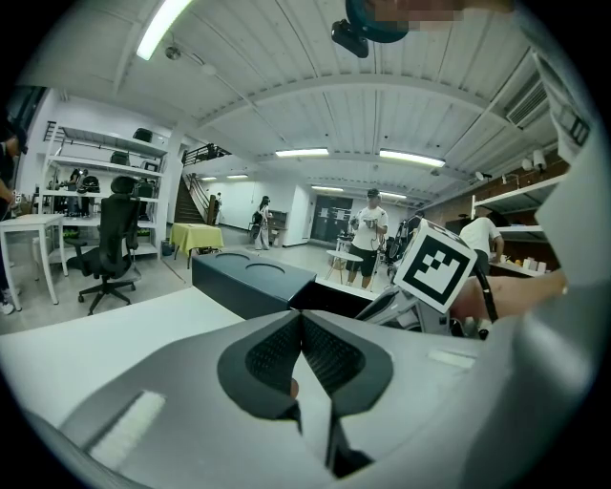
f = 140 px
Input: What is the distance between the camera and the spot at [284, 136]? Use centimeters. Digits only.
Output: 284.7
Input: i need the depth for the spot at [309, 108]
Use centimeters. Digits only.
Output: 189.2
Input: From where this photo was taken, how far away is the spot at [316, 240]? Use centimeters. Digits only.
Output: 574.6
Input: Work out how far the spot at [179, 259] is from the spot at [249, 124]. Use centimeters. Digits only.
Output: 306.8
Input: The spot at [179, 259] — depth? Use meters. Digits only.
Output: 2.169
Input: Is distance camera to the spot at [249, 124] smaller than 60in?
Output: No.
